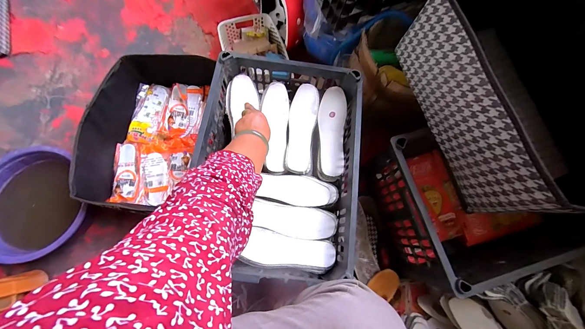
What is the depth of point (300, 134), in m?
0.599
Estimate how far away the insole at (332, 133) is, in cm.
60.7
